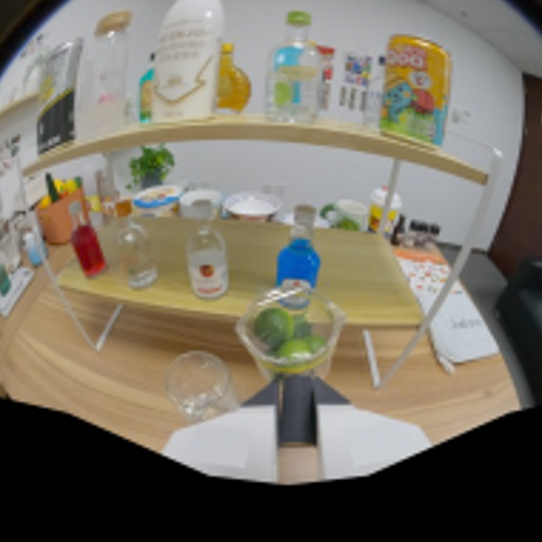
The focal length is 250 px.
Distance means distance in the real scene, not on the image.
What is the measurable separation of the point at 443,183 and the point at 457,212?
38.2cm

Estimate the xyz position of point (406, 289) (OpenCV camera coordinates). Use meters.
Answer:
(0.166, 0.024, 0.274)

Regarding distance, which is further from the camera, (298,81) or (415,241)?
(415,241)

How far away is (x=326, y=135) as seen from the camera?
0.433 feet

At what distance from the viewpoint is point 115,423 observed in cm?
25.1

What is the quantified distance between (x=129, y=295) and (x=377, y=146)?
273mm

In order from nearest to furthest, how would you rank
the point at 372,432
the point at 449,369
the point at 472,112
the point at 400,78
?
the point at 372,432 → the point at 400,78 → the point at 449,369 → the point at 472,112

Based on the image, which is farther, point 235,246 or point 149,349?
point 149,349

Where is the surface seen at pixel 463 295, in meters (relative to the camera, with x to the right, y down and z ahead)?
(0.467, 0.065, 0.473)

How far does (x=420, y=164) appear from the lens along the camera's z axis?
13.4cm

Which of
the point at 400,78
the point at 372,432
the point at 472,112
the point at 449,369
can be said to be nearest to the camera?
the point at 372,432

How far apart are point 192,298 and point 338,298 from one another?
0.504 feet

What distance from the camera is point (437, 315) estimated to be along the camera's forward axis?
0.419 m

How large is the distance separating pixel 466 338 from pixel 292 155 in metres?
1.799

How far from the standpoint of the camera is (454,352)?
1.125ft

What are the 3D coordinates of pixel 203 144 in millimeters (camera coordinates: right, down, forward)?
(-563, -1026, 1796)

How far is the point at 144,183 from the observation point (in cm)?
125.7

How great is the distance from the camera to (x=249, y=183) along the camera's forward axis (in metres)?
1.991

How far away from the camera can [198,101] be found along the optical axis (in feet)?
0.458

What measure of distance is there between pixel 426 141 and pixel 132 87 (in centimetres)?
179.8

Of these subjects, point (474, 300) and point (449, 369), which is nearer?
point (449, 369)

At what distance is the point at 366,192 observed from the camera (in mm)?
1932

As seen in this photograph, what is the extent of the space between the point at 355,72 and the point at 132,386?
210.5cm
